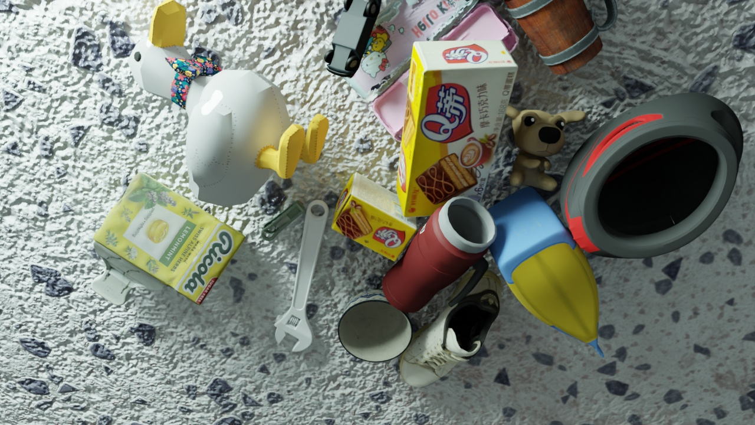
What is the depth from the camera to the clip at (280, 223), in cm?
80.7
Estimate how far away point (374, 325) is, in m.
0.826
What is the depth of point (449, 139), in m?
0.650
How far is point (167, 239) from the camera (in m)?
0.764
